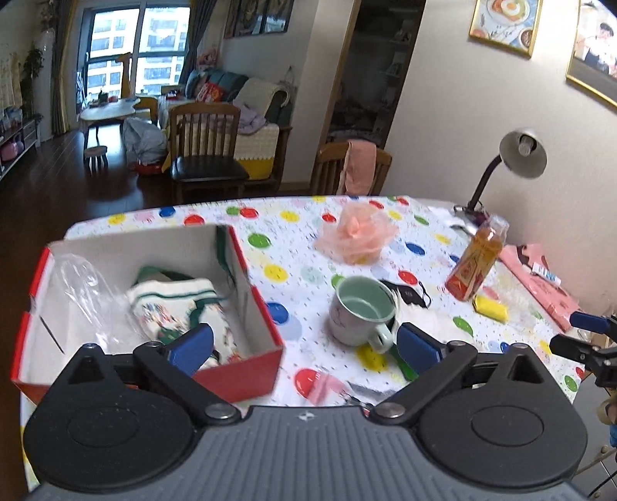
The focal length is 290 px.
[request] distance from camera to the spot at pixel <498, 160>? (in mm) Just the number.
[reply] 704
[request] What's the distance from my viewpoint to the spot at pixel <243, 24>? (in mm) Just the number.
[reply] 2491
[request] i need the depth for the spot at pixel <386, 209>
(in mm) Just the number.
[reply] 777
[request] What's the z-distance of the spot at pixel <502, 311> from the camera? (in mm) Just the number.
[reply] 489
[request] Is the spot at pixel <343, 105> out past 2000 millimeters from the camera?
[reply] Yes.
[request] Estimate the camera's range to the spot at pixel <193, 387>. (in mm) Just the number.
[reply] 69
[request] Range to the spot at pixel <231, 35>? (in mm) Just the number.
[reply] 2854
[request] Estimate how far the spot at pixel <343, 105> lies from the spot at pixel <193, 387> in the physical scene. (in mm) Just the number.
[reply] 4088
